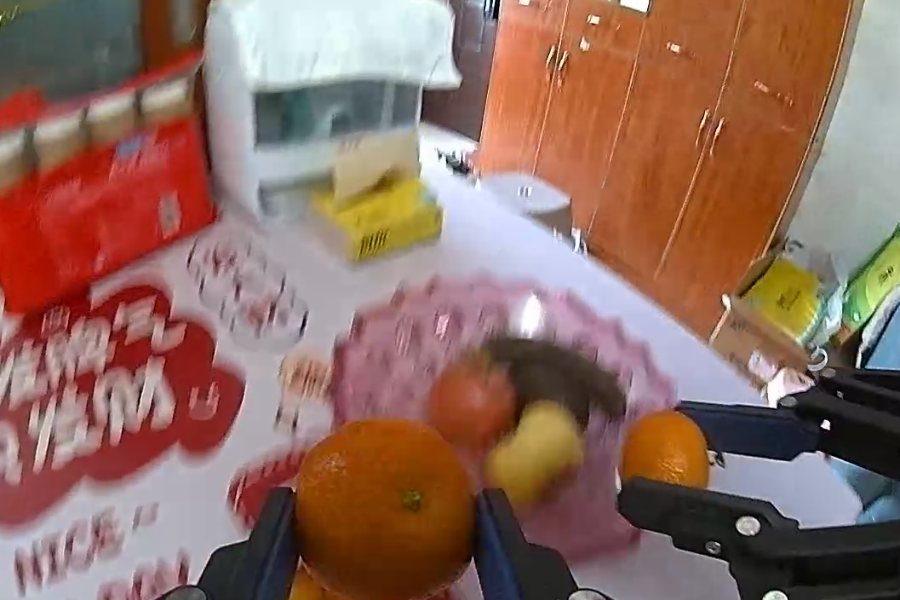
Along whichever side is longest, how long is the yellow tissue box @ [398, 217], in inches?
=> About 5.9 inches.
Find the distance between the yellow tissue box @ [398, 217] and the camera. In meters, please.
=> About 0.574 meters.
